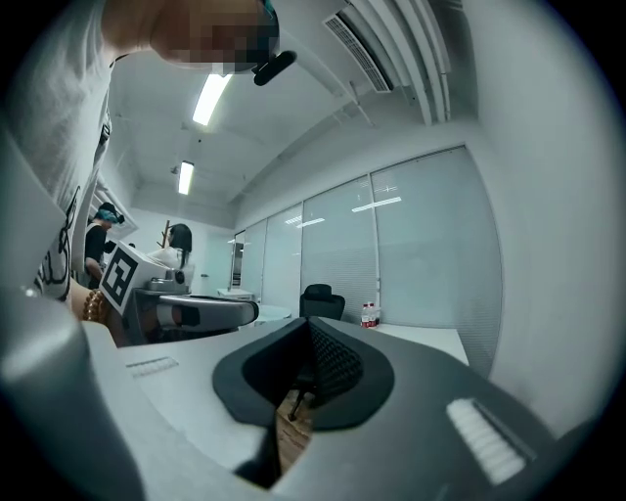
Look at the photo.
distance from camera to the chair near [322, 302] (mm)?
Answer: About 1348 mm from the camera.
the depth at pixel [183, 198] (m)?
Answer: The depth is 3.007 m.
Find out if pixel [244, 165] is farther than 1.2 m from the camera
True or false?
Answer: true
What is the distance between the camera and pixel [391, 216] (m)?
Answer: It's roughly 1.272 m from the lens.
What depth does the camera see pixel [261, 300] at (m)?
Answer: It's 2.537 m away.
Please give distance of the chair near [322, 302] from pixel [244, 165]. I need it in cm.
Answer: Around 283.6 cm, point to point.
